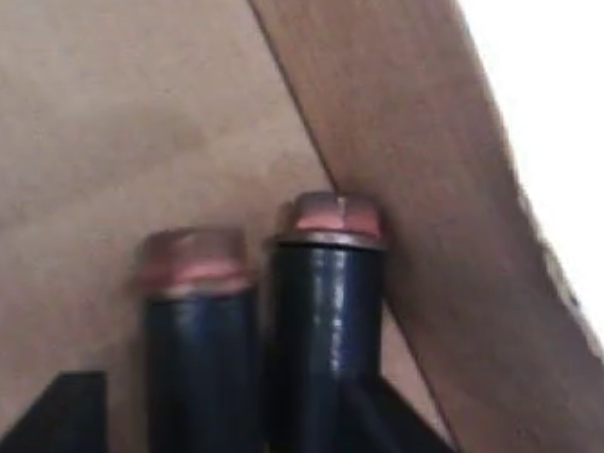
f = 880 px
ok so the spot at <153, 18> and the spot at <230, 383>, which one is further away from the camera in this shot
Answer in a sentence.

The farther one is the spot at <153, 18>.

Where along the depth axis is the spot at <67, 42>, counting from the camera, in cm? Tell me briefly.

Somewhere near 15.3 cm.

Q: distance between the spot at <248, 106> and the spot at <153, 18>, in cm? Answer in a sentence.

I get 2.4 cm.

